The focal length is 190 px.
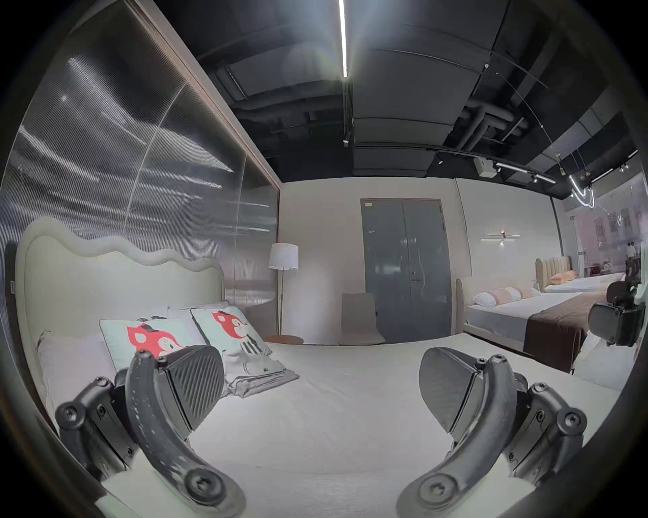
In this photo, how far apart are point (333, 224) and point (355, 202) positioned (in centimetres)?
52.5

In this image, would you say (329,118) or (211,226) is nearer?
(211,226)

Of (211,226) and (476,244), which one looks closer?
(211,226)

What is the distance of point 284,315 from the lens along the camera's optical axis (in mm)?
2829

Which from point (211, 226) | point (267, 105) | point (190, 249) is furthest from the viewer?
point (267, 105)

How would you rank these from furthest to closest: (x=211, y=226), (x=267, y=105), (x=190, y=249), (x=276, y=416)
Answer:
(x=267, y=105) > (x=211, y=226) > (x=190, y=249) > (x=276, y=416)

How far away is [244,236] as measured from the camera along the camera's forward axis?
2034mm

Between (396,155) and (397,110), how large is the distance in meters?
0.913

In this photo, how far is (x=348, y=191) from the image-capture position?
121.59 inches

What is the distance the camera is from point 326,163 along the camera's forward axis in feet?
10.533

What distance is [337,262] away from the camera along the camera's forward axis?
9.604 feet

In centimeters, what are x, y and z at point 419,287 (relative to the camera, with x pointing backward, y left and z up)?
(-275.1, -149.0, -45.6)

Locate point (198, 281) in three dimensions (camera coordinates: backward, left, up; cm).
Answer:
(-117.9, 90.1, -16.5)

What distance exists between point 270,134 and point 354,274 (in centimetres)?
301.4

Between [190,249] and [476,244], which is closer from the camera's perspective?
[190,249]

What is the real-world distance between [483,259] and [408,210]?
1.630 metres

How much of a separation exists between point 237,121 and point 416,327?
372.2 cm

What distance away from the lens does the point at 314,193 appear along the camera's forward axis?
3.157 meters

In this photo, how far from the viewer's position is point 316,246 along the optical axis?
300.1 centimetres

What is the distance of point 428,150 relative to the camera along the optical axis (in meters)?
2.265

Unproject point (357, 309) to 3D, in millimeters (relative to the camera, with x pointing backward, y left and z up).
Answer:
(-2062, -367, -563)

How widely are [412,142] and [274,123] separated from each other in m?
2.349

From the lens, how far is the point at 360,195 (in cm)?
305.5
